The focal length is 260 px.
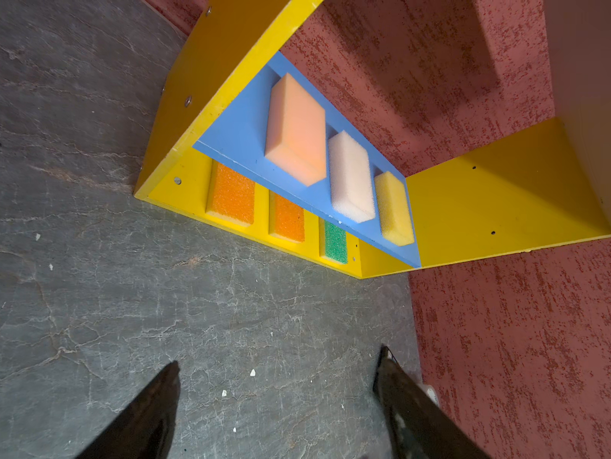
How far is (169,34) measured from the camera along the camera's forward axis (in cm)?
39.3

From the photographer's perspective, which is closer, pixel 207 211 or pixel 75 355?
pixel 75 355

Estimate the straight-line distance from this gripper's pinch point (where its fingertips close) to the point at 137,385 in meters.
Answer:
0.249

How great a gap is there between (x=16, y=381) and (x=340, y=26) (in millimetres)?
584

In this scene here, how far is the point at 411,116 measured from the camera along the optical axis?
2.002 ft

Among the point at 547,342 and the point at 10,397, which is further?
the point at 547,342

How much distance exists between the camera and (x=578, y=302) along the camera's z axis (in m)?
0.665

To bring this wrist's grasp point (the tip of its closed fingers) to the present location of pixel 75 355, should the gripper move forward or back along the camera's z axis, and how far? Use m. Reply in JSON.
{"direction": "forward", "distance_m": 0.127}

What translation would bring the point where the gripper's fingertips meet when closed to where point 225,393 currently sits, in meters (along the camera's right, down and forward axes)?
(-0.093, 0.145, 0.227)

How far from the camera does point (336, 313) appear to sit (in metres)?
0.539

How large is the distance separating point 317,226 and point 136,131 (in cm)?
35.1

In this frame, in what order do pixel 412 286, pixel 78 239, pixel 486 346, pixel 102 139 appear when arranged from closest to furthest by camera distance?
1. pixel 78 239
2. pixel 102 139
3. pixel 486 346
4. pixel 412 286

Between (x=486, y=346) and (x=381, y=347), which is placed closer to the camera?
(x=381, y=347)

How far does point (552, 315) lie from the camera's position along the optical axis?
684 mm

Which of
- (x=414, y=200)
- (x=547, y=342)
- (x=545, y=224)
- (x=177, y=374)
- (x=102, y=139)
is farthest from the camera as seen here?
(x=547, y=342)

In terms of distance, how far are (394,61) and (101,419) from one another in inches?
25.17

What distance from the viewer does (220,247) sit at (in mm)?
368

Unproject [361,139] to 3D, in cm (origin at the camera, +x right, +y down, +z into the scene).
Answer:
(10.0, -15.6, 48.9)

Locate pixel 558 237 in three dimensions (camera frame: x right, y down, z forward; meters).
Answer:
(0.379, 0.011, 0.432)

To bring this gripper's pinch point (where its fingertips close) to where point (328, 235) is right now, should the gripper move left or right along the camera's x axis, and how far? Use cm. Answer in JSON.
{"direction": "right", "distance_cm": 5.5}

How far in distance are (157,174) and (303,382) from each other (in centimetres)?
36.6

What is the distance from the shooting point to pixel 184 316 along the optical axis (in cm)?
30.5

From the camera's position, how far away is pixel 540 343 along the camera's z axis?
26.85 inches

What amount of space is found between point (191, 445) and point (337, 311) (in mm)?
335

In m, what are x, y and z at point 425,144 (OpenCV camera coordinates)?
(0.302, -0.203, 0.692)

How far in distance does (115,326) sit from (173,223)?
0.127m

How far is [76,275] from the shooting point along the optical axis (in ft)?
0.770
